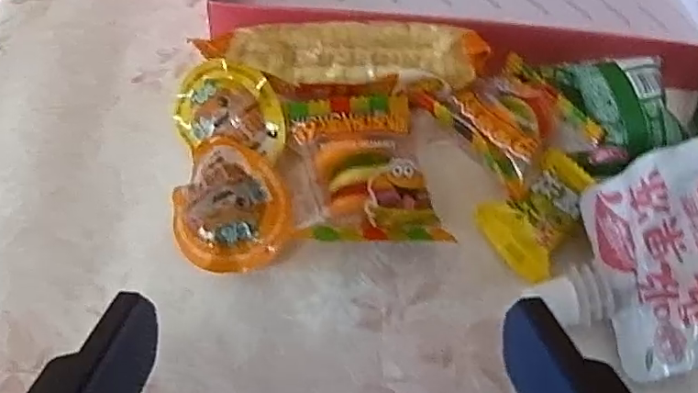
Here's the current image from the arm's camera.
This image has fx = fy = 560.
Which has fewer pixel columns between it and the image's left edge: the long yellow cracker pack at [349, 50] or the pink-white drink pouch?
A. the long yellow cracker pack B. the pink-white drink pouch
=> A
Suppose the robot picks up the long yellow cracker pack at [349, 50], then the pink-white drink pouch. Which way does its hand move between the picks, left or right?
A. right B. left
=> A
